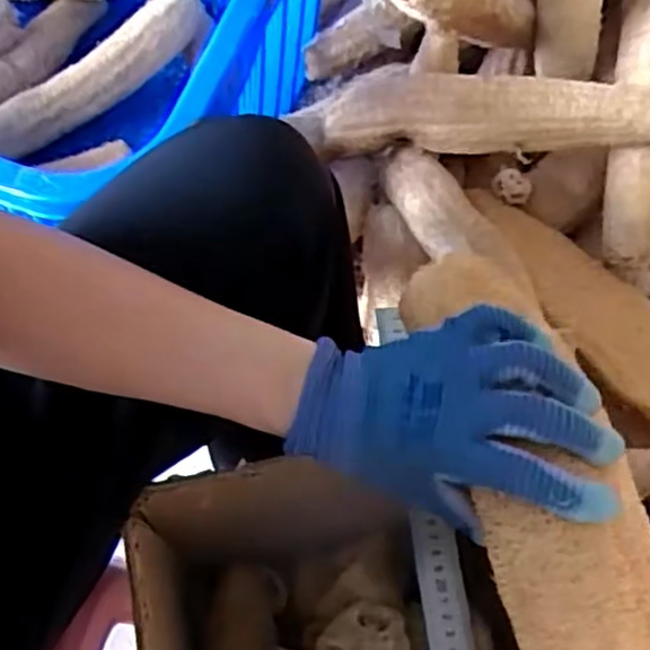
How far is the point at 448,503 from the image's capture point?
0.418m

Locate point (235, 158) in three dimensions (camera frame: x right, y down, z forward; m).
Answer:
(-0.058, -0.107, 0.511)

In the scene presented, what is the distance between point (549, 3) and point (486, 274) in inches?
21.11

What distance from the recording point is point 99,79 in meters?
0.973

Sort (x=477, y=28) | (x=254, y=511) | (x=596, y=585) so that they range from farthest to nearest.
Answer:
(x=477, y=28) → (x=254, y=511) → (x=596, y=585)

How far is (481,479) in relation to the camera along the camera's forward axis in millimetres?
372

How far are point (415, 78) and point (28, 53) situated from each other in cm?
52.9

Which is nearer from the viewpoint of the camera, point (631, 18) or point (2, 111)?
point (631, 18)

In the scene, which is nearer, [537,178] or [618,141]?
[618,141]

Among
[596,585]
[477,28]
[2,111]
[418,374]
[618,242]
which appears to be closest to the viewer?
[596,585]

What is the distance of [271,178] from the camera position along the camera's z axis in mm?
520

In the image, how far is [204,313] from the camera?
1.378 ft

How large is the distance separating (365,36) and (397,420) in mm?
647

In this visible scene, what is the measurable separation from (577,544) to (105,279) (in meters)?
0.262

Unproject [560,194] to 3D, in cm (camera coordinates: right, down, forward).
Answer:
(24.7, -13.7, 85.8)

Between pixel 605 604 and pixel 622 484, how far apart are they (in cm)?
6.6

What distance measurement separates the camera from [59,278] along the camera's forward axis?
398 mm

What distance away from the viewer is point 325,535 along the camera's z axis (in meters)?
0.728

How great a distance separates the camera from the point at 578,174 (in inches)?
34.07

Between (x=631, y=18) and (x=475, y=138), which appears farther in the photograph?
(x=631, y=18)

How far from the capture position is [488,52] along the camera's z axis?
3.171 ft

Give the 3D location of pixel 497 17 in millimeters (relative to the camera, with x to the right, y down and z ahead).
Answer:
(174, -311, 825)

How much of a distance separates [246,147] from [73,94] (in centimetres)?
57.2
